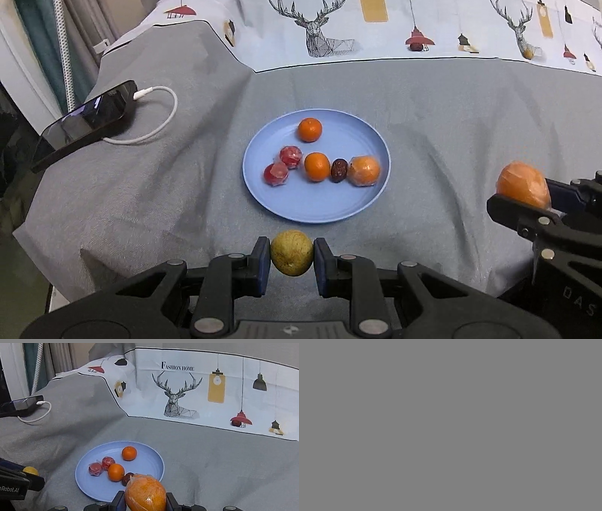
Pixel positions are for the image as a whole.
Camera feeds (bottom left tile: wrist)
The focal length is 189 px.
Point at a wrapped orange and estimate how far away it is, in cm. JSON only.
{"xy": [145, 500], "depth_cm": 12.3}
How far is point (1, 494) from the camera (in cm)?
10.9
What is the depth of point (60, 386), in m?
0.48
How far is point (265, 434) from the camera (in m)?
0.54
